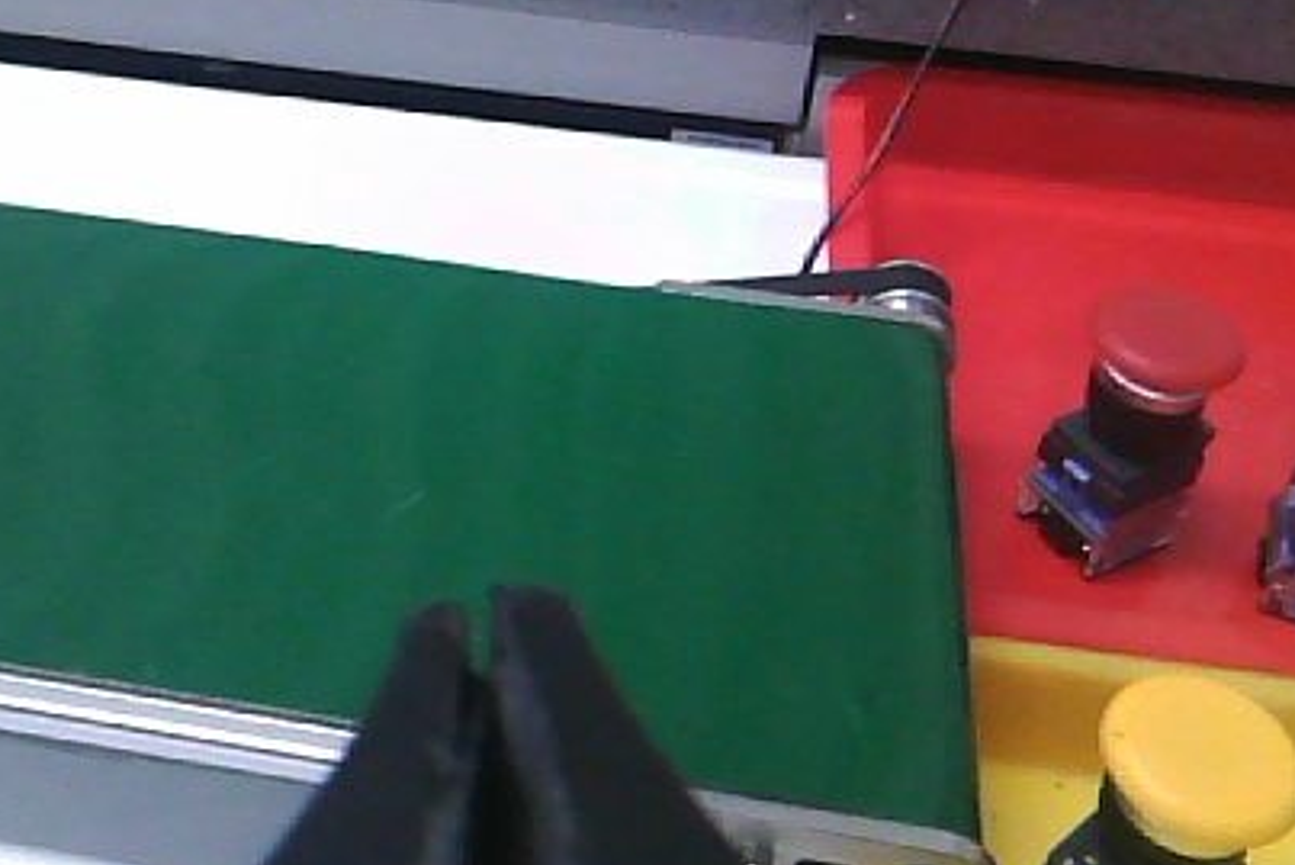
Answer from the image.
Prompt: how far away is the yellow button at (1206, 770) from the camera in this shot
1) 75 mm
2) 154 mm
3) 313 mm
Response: 3

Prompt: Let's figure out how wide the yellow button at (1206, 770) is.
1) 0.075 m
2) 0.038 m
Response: 2

